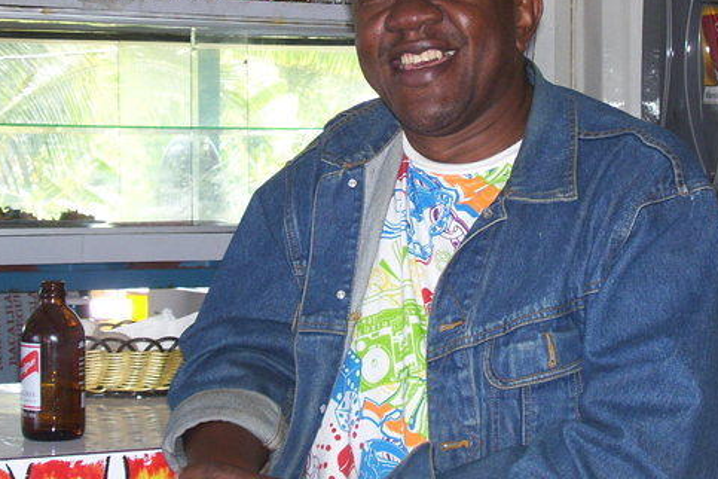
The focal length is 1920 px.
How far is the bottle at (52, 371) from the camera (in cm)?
199.0
